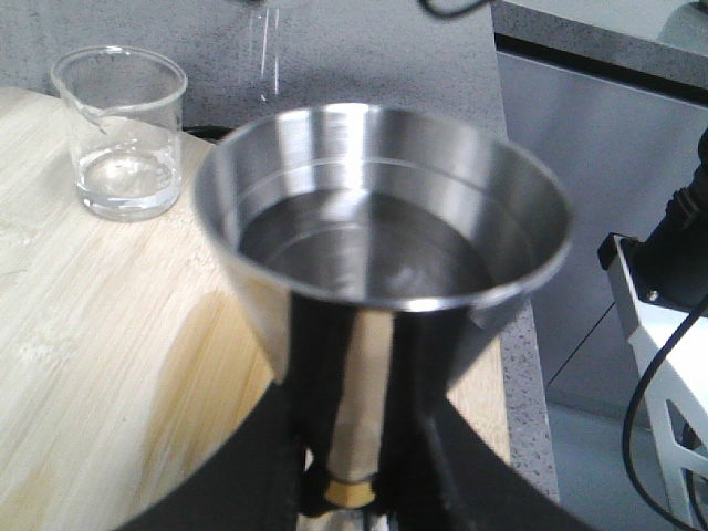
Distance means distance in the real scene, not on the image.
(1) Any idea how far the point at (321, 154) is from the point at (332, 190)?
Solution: 0.7 centimeters
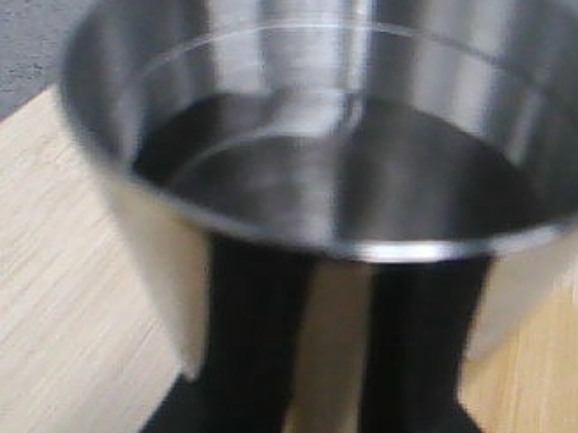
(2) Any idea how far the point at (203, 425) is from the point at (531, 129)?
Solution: 4.7 centimeters
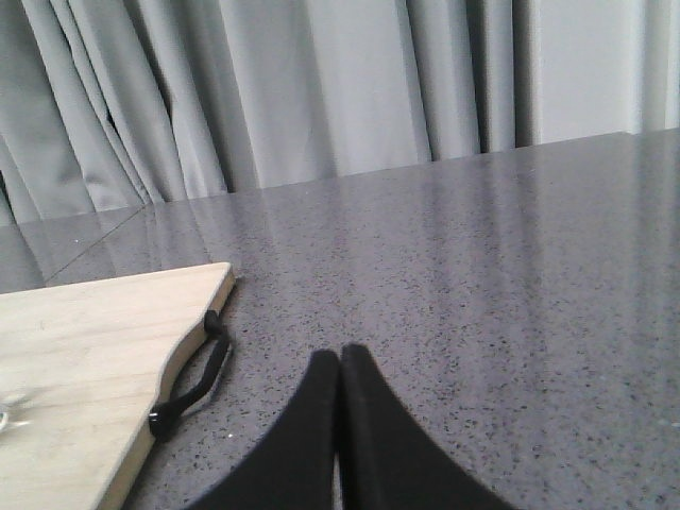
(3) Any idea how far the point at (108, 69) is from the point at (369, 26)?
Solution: 34.0 centimeters
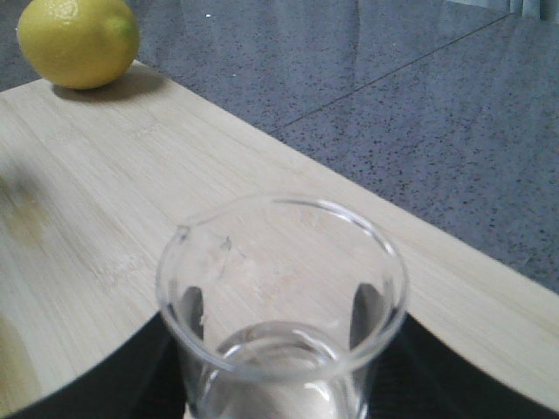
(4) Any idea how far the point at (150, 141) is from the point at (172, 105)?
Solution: 4.2 centimeters
